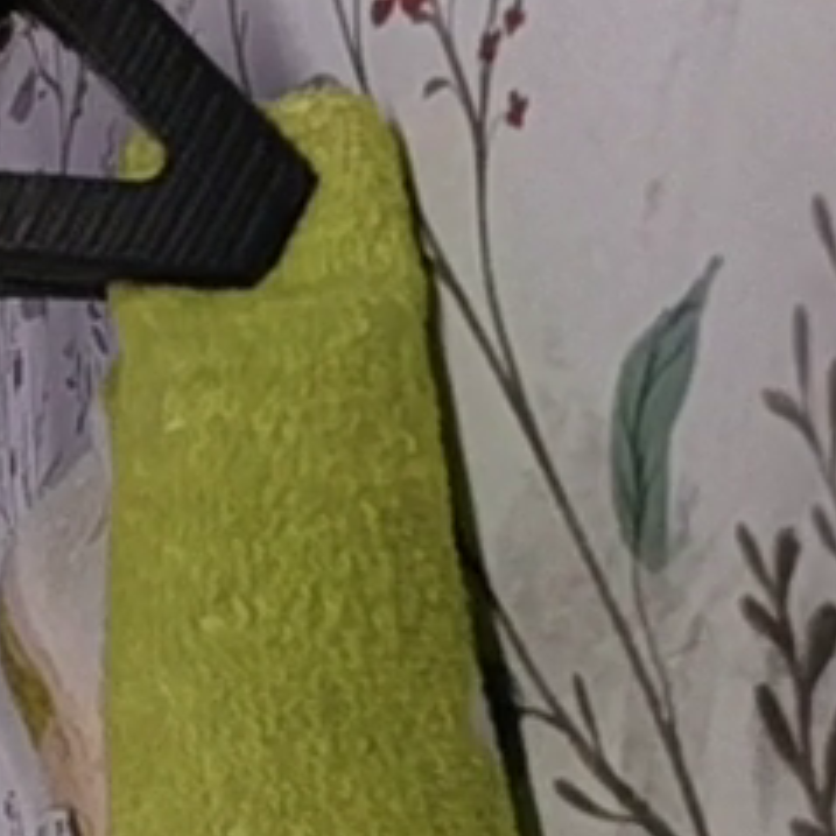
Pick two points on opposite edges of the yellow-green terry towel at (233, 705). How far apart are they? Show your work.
Actual size ≈ 3.9 cm
Edges: (105, 729), (473, 661)
Size in the image = √((473 - 105)² + (729 - 661)²) = 374 px
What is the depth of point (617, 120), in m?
0.105
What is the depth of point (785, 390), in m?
0.091
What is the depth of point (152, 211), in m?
0.121
